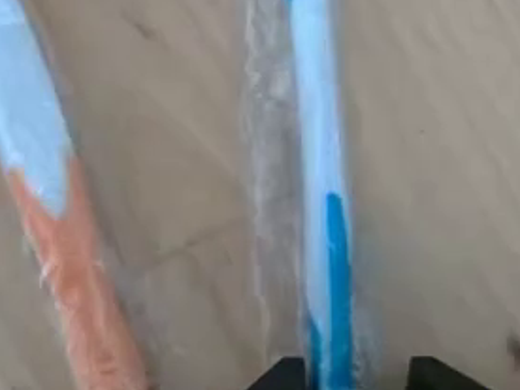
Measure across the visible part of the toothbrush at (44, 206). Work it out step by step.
Actual span: about 1.3 cm
Edges: (21, 214), (86, 193)
Span in pixels = sqrt((86 - 21)^2 + (214 - 193)^2) = 68 px
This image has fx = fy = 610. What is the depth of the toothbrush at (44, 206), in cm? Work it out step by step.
Distance from the camera = focal length * actual span / span in pixels = 610 * 1.3 / 68 = 11.7 cm
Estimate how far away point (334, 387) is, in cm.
10.6
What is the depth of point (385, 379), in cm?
10.8
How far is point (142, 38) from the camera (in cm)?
12.1
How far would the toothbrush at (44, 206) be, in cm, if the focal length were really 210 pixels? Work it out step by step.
Distance from the camera = focal length * actual span / span in pixels = 210 * 1.3 / 68 = 4.0 cm
